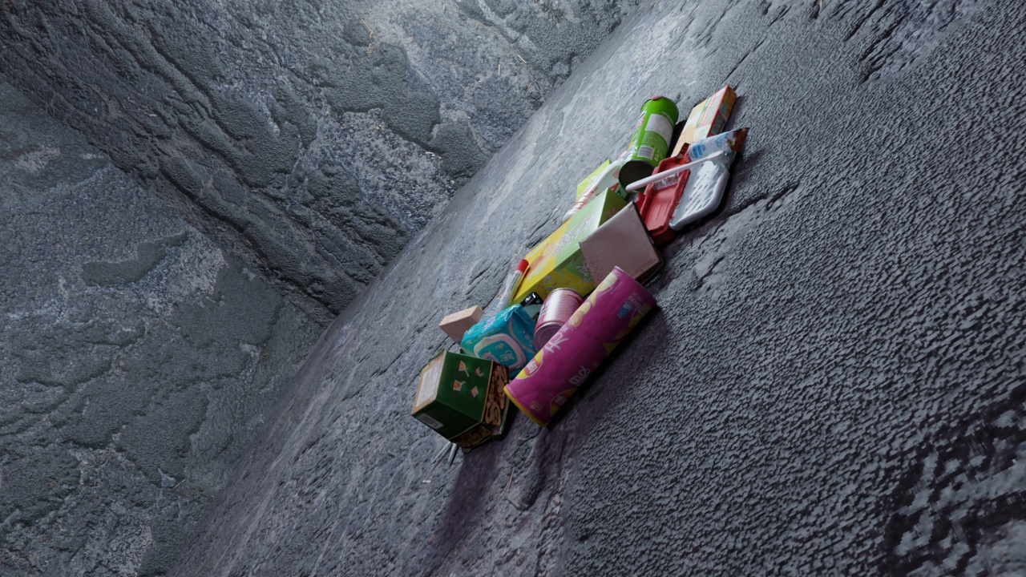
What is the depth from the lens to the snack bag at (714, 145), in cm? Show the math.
Edges: (673, 156), (745, 140)
Actual size parallel to the image plane ≈ 10.3 cm
Apparent size = sqrt((745 - 673)^2 + (156 - 140)^2) = 74 px
Focal length ≈ 740 px
Depth = focal length * actual size / apparent size = 740 * 10.3 / 74 = 103.0 cm
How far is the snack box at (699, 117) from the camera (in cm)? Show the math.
Edges: (729, 86), (671, 156)
Actual size parallel to the image plane ≈ 14.7 cm
Apparent size = sqrt((729 - 671)^2 + (156 - 86)^2) = 91 px
Depth = focal length * actual size / apparent size = 740 * 14.7 / 91 = 119.5 cm
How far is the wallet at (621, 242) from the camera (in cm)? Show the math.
Edges: (610, 217), (643, 283)
Actual size parallel to the image plane ≈ 10.0 cm
Apparent size = sqrt((643 - 610)^2 + (283 - 217)^2) = 74 px
Depth = focal length * actual size / apparent size = 740 * 10.0 / 74 = 100.0 cm
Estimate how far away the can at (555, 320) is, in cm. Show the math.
Edges: (578, 293), (534, 345)
Actual size parallel to the image plane ≈ 9.6 cm
Apparent size = sqrt((578 - 534)^2 + (345 - 293)^2) = 68 px
Depth = focal length * actual size / apparent size = 740 * 9.6 / 68 = 104.5 cm
